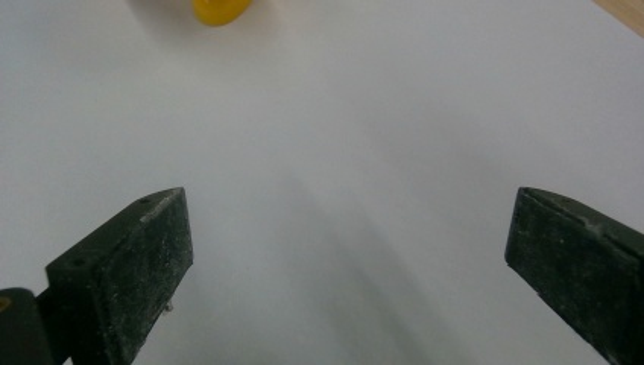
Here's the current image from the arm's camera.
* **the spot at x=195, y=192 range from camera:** 16 cm
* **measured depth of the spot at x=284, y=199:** 16 cm
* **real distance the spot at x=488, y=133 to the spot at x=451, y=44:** 6 cm
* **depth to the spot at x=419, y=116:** 18 cm
